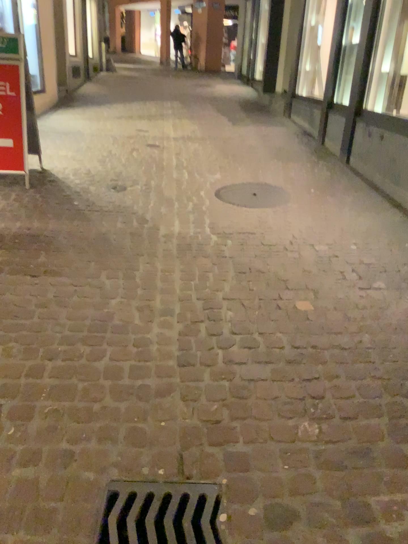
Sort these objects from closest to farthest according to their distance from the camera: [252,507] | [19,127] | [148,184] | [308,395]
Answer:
1. [252,507]
2. [308,395]
3. [19,127]
4. [148,184]

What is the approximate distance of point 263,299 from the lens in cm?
245

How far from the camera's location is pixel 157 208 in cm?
369

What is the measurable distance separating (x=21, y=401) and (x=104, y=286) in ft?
2.97

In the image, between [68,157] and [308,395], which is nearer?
[308,395]

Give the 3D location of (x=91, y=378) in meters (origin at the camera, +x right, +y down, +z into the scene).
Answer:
(-0.46, 0.46, 1.85)

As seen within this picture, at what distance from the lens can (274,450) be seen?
5.14ft

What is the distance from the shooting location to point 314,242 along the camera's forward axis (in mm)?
3162

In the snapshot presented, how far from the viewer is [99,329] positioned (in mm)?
2150

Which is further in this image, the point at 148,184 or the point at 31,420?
the point at 148,184

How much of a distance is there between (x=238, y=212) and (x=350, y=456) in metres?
2.40

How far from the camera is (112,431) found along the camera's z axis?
5.33 ft

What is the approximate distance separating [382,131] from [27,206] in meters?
3.34

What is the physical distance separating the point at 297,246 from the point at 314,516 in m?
1.98

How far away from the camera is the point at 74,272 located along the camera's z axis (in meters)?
2.63

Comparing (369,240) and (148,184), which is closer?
(369,240)

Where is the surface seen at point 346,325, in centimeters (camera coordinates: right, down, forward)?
(71, 29, 224)

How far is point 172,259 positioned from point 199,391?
3.90ft

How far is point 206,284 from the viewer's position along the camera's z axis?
2594 mm

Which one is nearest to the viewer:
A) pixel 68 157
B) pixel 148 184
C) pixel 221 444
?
pixel 221 444

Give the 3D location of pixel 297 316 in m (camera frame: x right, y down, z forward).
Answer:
(0.48, 0.26, 2.31)

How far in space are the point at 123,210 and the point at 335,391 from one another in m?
2.32

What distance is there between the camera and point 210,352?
205 centimetres
